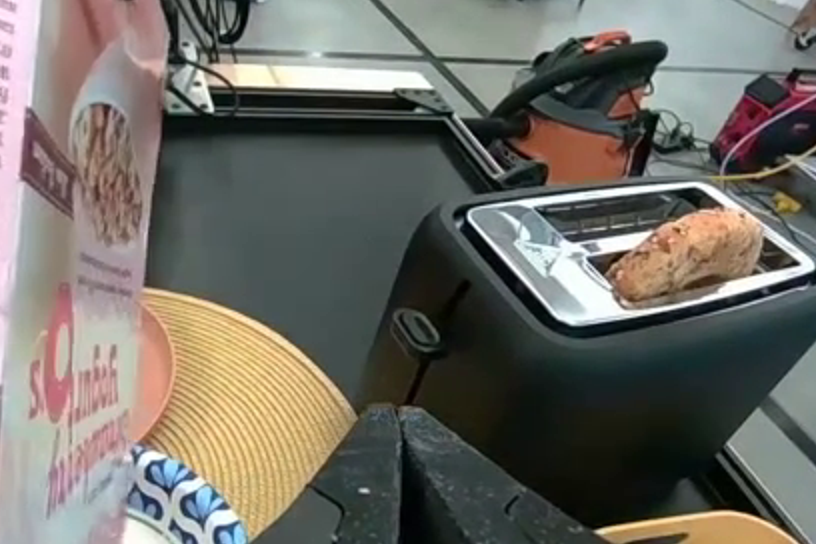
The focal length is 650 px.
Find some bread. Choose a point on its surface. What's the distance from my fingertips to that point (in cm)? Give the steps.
Where the fingertips would meet: pixel (402, 431), depth ≈ 10.9 cm
Bread: pixel (703, 249), depth ≈ 33.0 cm
Ahead = object depth - fingertip depth = 33.0 - 10.9 = 22.1 cm
Right of the fingertips ≈ 17.6 cm
Down from the fingertips ≈ -5.5 cm
Total distance = √(ahead² + right² + down²) = √(22.1² + 17.6² + (-5.5)²) = 28.8 cm
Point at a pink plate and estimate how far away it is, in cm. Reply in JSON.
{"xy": [157, 361], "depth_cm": 45.7}
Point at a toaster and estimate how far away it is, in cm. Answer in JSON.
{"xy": [597, 389], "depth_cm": 30.8}
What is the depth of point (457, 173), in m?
0.755
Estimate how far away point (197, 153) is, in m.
0.684
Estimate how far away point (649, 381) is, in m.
0.321
